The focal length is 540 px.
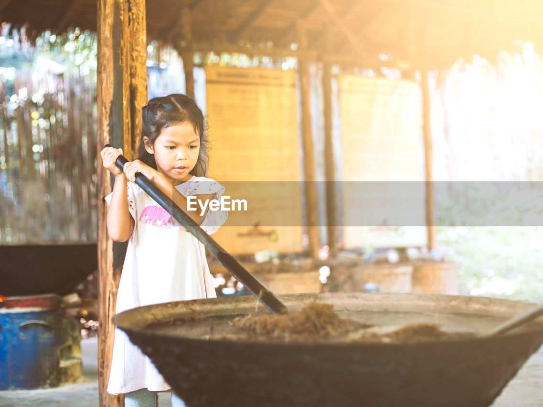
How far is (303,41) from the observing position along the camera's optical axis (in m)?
4.91

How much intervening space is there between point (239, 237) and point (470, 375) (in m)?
3.42

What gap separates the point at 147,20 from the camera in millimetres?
4572

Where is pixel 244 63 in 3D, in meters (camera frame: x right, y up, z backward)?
(-0.26, 1.36, -5.24)

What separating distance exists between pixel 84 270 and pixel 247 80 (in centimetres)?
202

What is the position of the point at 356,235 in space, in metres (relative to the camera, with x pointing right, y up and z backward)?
(0.78, -0.29, -4.94)

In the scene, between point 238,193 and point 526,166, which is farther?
point 526,166

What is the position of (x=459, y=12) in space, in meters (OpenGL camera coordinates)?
(1.82, 1.86, -5.26)

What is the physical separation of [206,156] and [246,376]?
1.34m

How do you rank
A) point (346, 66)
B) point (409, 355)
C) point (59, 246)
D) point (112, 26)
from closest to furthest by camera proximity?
point (409, 355)
point (112, 26)
point (59, 246)
point (346, 66)

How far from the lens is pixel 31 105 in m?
4.97

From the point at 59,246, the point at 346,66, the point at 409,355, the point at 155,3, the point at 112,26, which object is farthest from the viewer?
the point at 346,66

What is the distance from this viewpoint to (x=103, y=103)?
8.66ft

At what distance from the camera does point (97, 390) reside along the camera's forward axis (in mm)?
3656

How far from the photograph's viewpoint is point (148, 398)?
79.0 inches

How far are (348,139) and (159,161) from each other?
3.23m

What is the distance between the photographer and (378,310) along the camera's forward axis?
178 centimetres

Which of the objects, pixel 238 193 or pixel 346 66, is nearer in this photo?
pixel 238 193

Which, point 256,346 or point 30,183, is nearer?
point 256,346

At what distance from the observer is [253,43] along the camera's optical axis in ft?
17.1

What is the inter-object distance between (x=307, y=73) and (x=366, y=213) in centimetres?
138

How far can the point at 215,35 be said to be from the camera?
5009 mm

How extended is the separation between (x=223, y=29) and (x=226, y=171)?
1.48 meters
